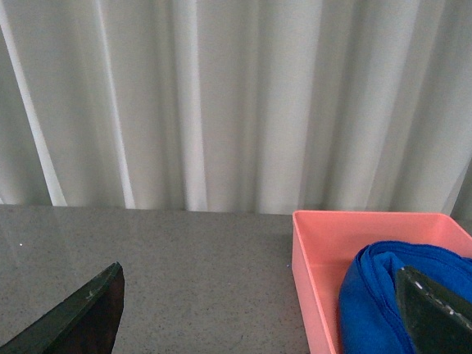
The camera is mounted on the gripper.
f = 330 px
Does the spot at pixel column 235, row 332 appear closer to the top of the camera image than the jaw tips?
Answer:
no
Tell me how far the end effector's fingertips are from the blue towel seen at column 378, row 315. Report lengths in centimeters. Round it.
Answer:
approx. 36 cm
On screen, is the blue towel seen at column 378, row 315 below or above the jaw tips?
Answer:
below
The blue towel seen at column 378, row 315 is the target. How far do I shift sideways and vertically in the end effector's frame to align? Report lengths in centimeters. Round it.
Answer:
right by 17 cm, down by 25 cm
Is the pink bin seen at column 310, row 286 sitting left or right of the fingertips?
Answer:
right
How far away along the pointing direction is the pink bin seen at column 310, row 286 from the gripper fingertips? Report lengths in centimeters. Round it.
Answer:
approx. 21 cm
